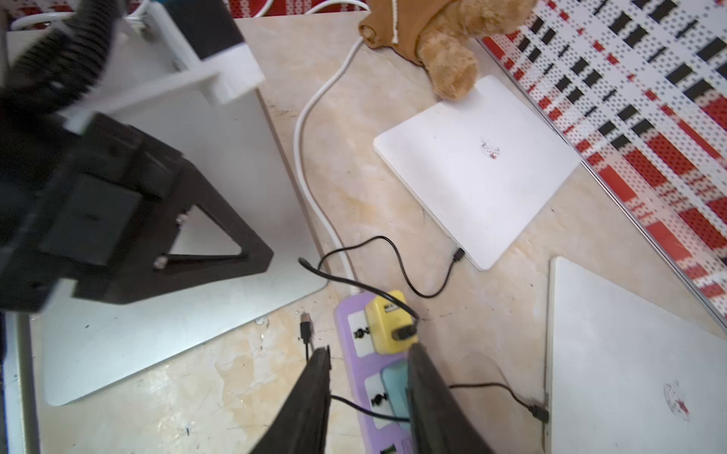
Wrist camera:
Is the surface at (208, 402) in front of the surface at (421, 188), as seen from the camera?
=> yes
camera to the surface at (119, 143) distance pls
[centimeters] Reply in plain English.
=> Around 9.2 cm.
distance the surface at (421, 188) and the surface at (589, 109)
[centimeters] Reply in plain English.
=> They're about 38.4 cm apart.
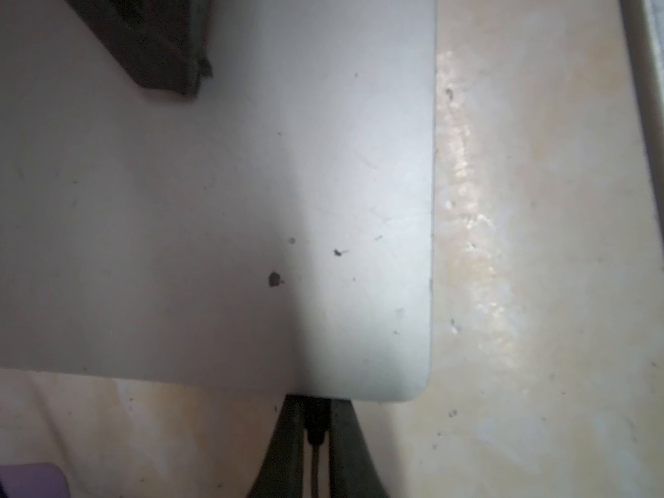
camera to the surface at (146, 452) distance pls
[centimeters] Reply in plain English.
=> Around 10.5 cm.
distance the surface at (614, 169) and the surface at (373, 433)
[centimeters] Reply in plain English.
=> They're about 10.4 cm apart.
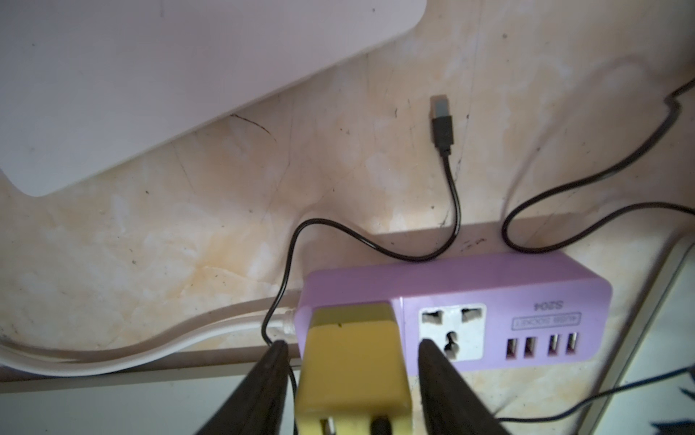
camera to the surface at (384, 52) distance pls
[centimeters] Reply in plain English.
=> Around 11.5 cm.
distance the surface at (415, 109) and the surface at (401, 308)
[centimeters] Reply in plain English.
=> They're about 9.4 cm apart.
